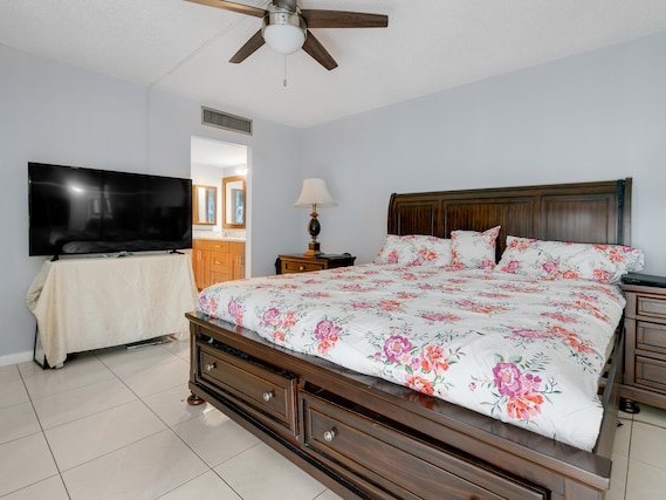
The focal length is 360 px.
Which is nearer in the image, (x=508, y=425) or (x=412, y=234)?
(x=508, y=425)

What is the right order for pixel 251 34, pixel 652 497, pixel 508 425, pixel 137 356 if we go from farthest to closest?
pixel 137 356 → pixel 251 34 → pixel 652 497 → pixel 508 425

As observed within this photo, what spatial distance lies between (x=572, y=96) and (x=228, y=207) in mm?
5439

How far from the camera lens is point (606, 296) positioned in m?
1.91

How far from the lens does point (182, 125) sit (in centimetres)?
379

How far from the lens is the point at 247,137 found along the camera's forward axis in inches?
173

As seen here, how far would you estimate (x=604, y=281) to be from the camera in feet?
7.55

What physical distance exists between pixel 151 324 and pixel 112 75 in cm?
232

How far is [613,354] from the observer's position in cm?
161

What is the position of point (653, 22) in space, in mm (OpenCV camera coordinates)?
(2175, -1539, 2361)

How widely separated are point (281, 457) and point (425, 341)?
1081 mm

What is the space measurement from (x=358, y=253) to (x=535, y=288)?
2.47 m

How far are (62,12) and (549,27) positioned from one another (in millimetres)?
3267

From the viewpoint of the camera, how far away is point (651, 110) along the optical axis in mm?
2483

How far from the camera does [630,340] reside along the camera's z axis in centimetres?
215

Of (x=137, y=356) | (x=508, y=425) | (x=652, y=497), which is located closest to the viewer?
(x=508, y=425)

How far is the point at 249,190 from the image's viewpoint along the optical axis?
449 cm

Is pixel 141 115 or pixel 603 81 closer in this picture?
pixel 603 81

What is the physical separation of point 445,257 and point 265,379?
204cm

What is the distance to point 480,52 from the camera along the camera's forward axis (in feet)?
9.09

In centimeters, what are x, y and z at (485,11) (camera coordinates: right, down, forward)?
(98, -153, 226)

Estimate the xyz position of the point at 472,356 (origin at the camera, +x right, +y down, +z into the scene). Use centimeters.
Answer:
(42, 32, 105)

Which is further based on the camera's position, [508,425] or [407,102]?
[407,102]
